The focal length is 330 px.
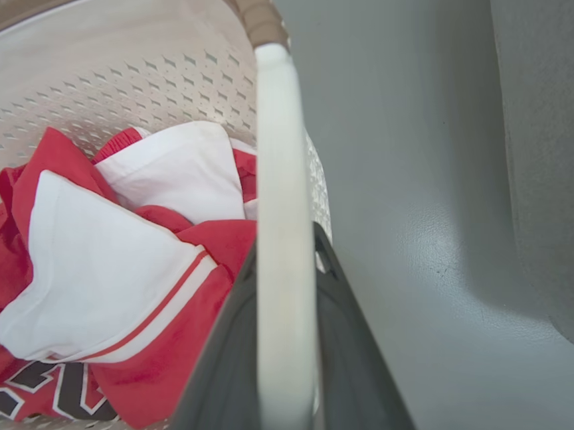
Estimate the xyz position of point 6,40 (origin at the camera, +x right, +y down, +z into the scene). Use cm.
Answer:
(-13.6, -8.5, 14.8)

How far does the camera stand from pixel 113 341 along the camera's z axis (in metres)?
0.193

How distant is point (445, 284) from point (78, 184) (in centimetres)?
24.4

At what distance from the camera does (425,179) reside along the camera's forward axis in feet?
0.720

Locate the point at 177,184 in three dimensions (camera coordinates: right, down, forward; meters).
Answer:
(-0.070, -0.020, 0.209)

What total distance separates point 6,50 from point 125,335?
0.166 metres

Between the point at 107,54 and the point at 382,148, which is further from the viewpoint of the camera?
the point at 382,148

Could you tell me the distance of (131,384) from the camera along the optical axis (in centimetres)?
19.6

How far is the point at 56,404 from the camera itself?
197mm

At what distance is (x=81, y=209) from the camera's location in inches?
7.63

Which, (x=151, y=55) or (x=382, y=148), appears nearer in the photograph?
(x=151, y=55)

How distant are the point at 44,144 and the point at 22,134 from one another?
0.033m

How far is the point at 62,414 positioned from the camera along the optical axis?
0.196m

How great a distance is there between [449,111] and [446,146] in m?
0.025

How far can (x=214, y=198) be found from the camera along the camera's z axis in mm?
208

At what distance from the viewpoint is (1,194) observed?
0.215 metres

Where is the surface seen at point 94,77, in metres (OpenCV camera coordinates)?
(-0.107, -0.077, 0.176)

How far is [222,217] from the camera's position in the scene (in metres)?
0.208

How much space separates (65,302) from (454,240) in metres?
0.247

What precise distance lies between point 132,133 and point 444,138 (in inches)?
8.15
